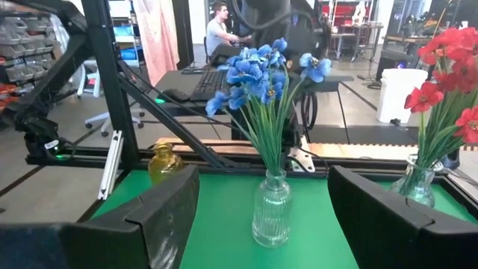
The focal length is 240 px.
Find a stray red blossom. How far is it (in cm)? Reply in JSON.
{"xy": [426, 97], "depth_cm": 26.4}
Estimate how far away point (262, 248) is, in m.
0.394
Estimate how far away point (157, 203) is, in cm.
6.9
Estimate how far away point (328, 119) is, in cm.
303.7
